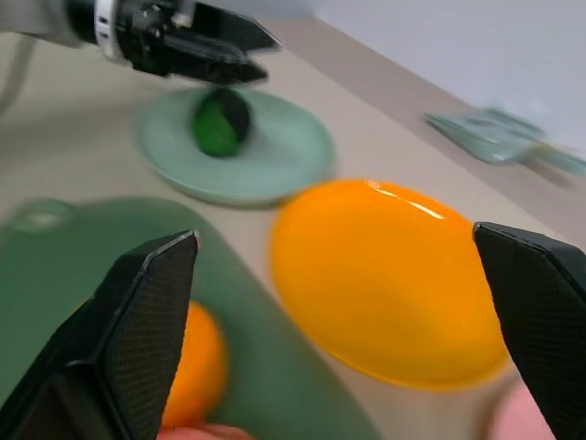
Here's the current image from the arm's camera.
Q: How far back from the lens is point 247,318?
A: 260 millimetres
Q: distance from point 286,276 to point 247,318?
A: 45 millimetres
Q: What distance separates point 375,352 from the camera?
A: 254 millimetres
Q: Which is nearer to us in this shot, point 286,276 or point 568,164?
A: point 286,276
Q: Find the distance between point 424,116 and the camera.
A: 557 millimetres
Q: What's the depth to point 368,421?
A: 224 millimetres
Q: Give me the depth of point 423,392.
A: 242 millimetres
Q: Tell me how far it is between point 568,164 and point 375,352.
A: 430 millimetres
